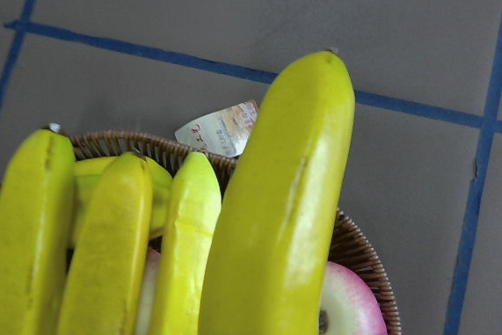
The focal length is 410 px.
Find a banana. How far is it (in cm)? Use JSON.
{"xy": [268, 256], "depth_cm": 12.2}
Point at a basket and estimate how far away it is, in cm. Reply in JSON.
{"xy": [352, 251], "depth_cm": 27.8}
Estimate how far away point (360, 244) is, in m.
0.273
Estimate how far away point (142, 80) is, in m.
0.348
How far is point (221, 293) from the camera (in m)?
0.127
